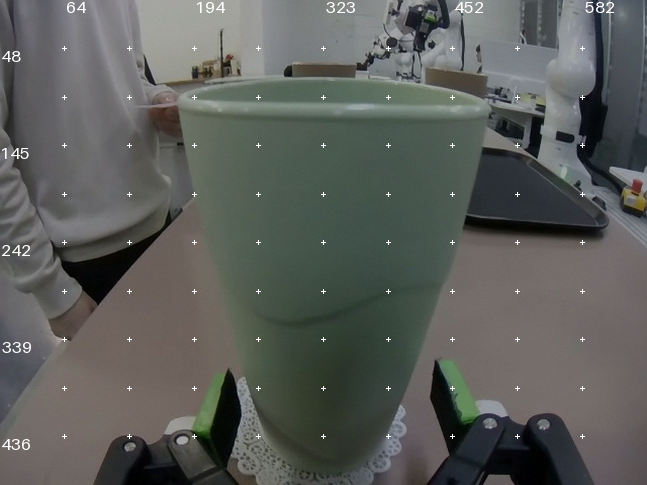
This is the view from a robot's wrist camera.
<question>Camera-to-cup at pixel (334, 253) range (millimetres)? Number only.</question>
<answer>77</answer>
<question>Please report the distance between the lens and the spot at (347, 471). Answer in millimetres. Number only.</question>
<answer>146</answer>
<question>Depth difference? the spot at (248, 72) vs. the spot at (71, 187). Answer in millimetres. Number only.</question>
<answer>3185</answer>
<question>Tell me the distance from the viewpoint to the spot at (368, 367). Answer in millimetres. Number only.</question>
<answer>102</answer>
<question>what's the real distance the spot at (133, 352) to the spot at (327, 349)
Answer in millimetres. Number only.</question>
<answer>180</answer>
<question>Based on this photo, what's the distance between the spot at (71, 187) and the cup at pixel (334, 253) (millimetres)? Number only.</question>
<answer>506</answer>
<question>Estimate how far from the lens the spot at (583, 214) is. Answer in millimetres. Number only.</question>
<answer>412</answer>
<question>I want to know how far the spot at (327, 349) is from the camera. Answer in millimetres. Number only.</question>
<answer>94</answer>
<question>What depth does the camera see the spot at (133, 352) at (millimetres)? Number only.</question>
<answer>214</answer>
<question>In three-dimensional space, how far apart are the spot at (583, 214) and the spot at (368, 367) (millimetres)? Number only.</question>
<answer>474</answer>
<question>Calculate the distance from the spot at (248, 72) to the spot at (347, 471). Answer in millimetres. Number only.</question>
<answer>4071</answer>
